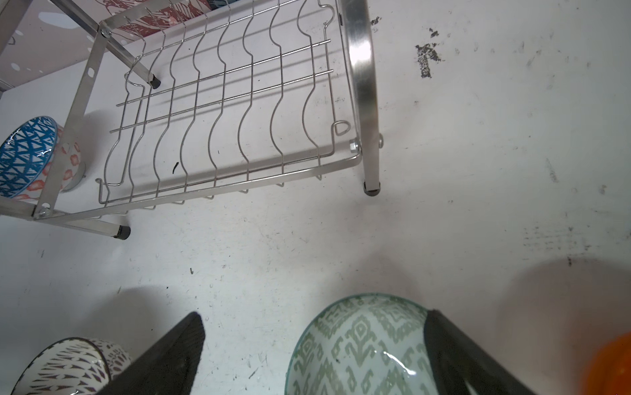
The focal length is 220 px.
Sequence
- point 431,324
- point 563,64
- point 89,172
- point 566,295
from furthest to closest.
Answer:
1. point 89,172
2. point 563,64
3. point 566,295
4. point 431,324

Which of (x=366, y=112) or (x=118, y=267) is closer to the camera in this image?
(x=366, y=112)

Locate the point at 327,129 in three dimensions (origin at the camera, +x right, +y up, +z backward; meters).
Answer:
(0.014, 0.073, -0.255)

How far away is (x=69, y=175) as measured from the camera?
0.302m

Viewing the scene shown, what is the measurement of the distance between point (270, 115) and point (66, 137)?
0.214 m

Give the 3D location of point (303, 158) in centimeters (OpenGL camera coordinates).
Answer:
(-1.4, 4.1, -25.2)

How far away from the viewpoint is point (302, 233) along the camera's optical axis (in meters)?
0.228

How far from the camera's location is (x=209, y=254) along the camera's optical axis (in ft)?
0.807

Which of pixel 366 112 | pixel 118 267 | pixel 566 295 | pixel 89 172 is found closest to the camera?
pixel 366 112

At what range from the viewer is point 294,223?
0.233m

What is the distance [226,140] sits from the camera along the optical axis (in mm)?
284

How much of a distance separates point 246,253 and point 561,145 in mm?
307

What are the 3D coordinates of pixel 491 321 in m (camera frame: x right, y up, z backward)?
(0.134, -0.088, -0.173)

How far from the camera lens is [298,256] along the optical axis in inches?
8.75

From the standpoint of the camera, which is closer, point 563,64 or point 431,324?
point 431,324

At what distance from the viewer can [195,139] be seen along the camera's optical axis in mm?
297

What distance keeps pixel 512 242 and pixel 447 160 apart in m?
0.082

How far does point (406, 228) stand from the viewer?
8.12 inches

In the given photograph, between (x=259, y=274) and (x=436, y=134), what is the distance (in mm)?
222

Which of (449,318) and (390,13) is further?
(390,13)

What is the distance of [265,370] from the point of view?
200 mm

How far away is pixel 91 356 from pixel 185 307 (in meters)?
0.074

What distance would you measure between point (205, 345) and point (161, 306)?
6.9 centimetres
